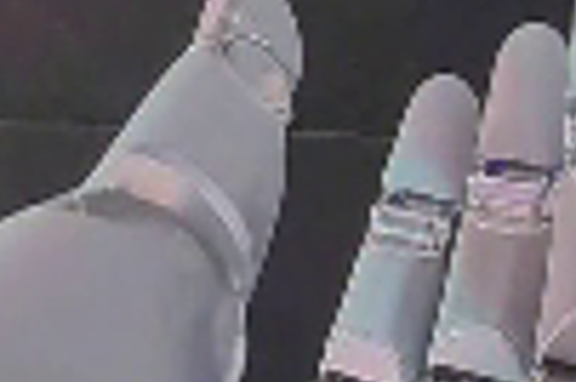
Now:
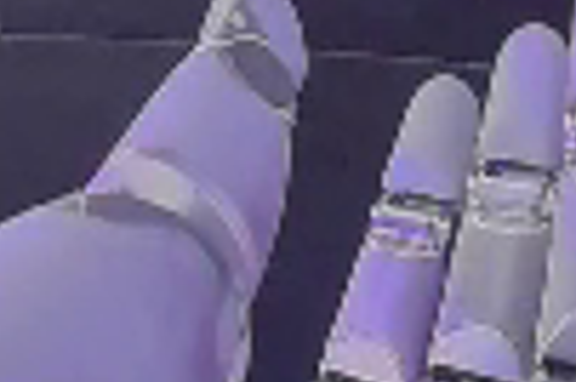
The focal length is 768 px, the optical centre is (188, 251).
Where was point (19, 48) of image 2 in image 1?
[11, 137]
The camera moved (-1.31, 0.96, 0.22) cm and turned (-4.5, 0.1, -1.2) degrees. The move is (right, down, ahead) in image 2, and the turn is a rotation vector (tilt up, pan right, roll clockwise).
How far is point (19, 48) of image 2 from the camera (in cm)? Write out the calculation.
In image 1: (11, 137)
Lens distortion: too large to triangulate
Depth by eye ≈ 101.2 cm
